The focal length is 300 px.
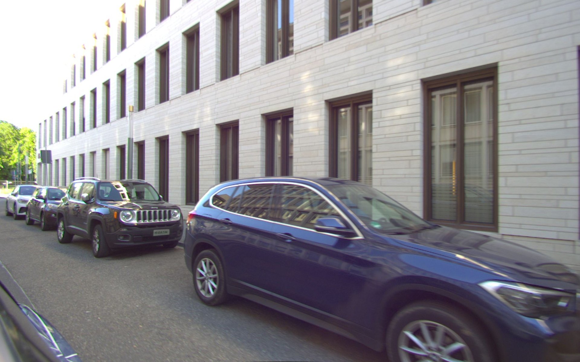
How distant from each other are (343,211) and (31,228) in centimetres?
1213

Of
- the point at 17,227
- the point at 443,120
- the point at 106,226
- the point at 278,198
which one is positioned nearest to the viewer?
the point at 278,198

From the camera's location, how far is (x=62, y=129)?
83.2ft

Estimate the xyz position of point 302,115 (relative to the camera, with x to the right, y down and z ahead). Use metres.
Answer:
(0.47, -1.72, 8.31)

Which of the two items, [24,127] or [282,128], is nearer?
[282,128]

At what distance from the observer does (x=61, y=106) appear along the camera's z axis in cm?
2553

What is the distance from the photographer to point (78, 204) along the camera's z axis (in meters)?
7.13

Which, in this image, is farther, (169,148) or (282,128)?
(169,148)

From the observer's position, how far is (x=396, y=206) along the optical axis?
3210 millimetres

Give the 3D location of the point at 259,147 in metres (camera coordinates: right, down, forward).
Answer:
(-0.83, -0.98, 9.41)

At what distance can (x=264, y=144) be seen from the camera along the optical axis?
31.1 ft

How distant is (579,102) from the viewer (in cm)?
467

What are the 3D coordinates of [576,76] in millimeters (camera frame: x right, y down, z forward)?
(4590, -1594, 4751)

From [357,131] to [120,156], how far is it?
15.1 meters

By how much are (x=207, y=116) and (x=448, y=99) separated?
8082mm

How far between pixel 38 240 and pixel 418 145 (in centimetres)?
1007

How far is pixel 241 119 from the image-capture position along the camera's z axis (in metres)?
10.0

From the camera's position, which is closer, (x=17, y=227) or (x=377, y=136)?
(x=377, y=136)

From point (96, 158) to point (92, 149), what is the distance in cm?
90

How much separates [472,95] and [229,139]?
25.8ft

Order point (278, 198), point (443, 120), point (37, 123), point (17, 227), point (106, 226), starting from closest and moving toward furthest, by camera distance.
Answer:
point (278, 198) → point (106, 226) → point (443, 120) → point (17, 227) → point (37, 123)

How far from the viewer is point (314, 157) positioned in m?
8.03

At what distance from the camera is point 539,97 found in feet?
16.4
